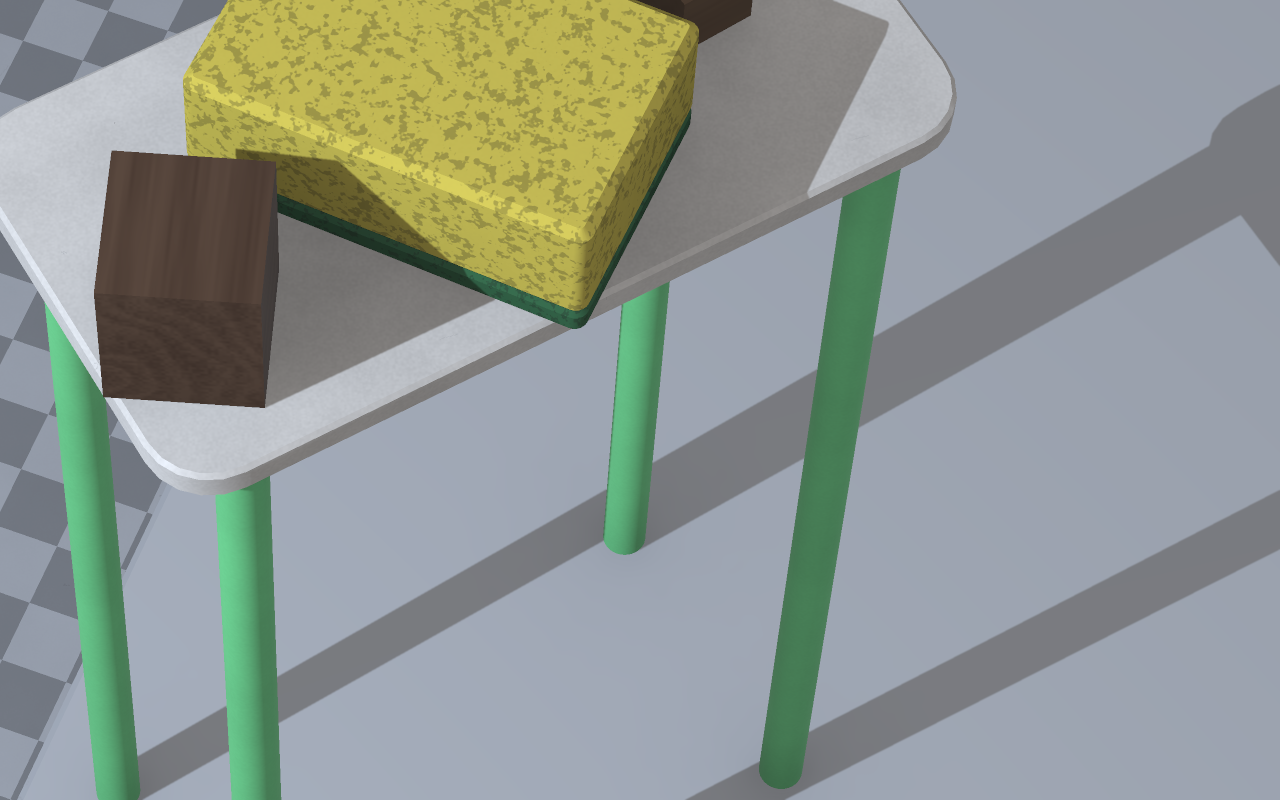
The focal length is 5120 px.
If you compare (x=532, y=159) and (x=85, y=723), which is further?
(x=85, y=723)

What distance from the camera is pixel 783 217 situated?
103.6 centimetres

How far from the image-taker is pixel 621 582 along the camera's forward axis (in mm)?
1332

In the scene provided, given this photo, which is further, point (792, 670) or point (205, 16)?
point (205, 16)

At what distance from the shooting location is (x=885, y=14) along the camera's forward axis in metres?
1.058

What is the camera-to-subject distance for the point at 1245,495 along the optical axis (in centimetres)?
135.3

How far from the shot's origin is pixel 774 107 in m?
1.045

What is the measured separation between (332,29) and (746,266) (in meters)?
0.387

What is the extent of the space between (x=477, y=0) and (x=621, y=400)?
0.890 ft

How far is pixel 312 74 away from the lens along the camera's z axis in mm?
1002

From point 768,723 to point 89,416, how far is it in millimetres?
232

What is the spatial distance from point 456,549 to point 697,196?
0.317 m

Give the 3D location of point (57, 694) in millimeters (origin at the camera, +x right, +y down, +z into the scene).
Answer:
(-242, 123, 2132)

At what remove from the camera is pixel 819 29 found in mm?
1055

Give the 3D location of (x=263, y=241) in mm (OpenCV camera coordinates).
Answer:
(-72, -30, 977)

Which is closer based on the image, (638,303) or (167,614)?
(638,303)

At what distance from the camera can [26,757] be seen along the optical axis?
2117mm

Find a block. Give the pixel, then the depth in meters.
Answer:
(187, 279), 0.972 meters
